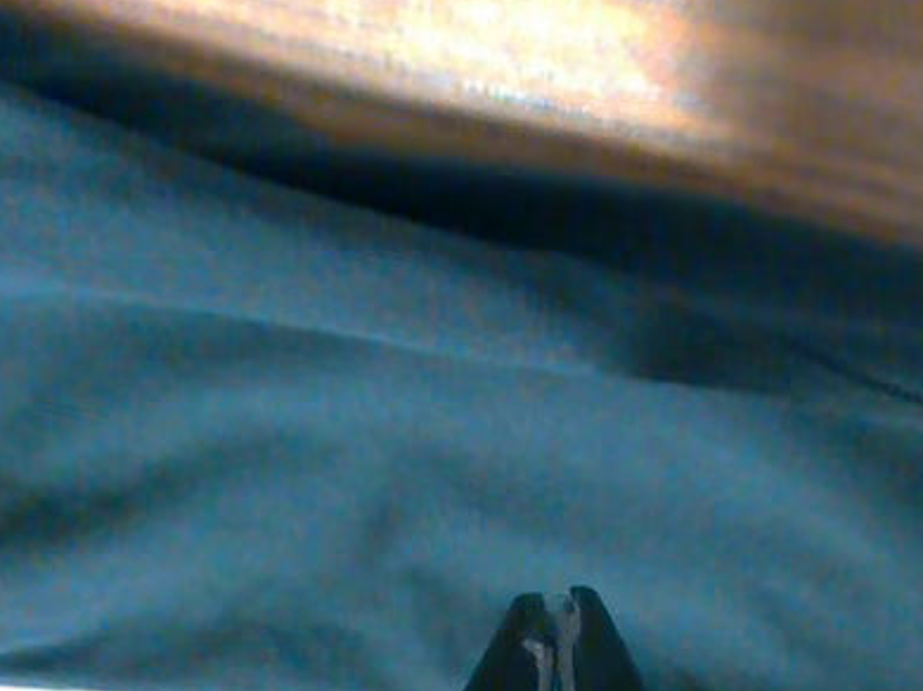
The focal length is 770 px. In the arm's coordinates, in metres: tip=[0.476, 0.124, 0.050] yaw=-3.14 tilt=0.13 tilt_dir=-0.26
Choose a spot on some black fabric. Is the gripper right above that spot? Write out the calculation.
Black fabric: at (270, 396)
Where the gripper would land: (597, 435)
Offset right in the picture ≈ -0.068 m
Offset up in the picture ≈ 0.003 m
Picture right, in the arm's axes = (cos(yaw), sin(yaw)) = (cos(-3.14), sin(-3.14)) = (-1.000, -0.002)
Picture up, in the arm's axes = (-sin(yaw), cos(yaw)) = (0.002, -1.000)
Move = offset right × picture right + offset up × picture up = -0.068 × (-1.000, -0.002) + 0.003 × (0.002, -1.000) = (0.068, -0.003) m
Target = tip + move = (0.476, 0.124) + (0.068, -0.003) = (0.544, 0.121) m
Length of the move = √(0.068² + (-0.003)²) = 0.068 m
Lined up (within 0.02 m)? 0.068 ≥ 0.02, so no
